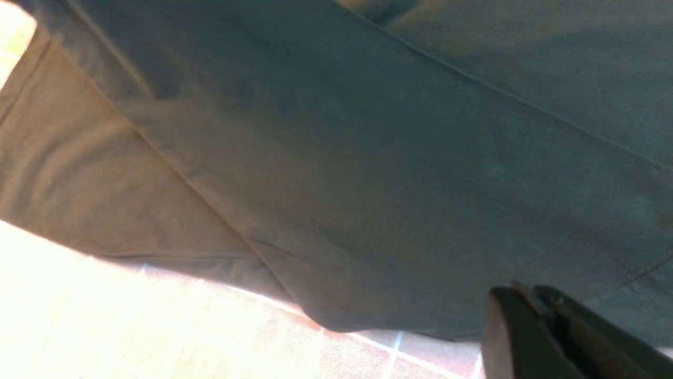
How far is the surface at column 414, row 17 away from the surface at column 475, row 193?
(a) 14 cm (b) 10 cm (c) 20 cm
(a) 14 cm
Is the surface at column 250, row 82 nearer to the point the photo was taken from than the surface at column 475, row 193?
(a) Yes (b) No
(b) No
Does the surface at column 602, row 190 appear deeper in the image than the surface at column 414, row 17?
(a) Yes (b) No
(b) No
Distance of the surface at column 253, row 271 from the lens?
(a) 16 cm (b) 33 cm (c) 23 cm
(b) 33 cm
Is the surface at column 65, row 307 at a shallower depth than the surface at column 585, row 113?
(a) No (b) Yes
(a) No
